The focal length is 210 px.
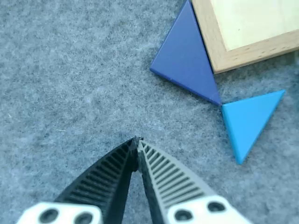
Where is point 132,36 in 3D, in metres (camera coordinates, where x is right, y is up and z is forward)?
(-0.011, 0.050, 0.138)

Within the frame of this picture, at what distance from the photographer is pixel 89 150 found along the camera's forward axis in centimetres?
13.9

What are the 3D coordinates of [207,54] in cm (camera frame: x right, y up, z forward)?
(3.3, 3.4, 12.2)

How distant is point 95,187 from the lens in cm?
8.8

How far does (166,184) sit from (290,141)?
79mm

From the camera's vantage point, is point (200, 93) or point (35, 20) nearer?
point (200, 93)

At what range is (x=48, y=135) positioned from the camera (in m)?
0.144

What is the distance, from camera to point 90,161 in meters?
0.138

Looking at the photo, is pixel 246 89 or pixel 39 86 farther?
pixel 39 86

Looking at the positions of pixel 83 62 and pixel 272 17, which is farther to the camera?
pixel 83 62

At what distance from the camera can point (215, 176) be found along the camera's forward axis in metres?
0.123

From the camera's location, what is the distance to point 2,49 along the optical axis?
0.154 meters

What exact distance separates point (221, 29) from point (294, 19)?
0.041 meters

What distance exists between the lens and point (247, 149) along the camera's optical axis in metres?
0.113

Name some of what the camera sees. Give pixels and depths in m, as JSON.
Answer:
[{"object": "light blue triangle", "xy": [247, 119], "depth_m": 0.114}, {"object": "dark blue triangle", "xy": [187, 61], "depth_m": 0.122}]

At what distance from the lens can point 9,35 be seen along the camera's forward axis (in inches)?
6.06

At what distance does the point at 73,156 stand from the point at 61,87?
0.047m

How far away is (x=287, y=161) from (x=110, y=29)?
0.134 meters
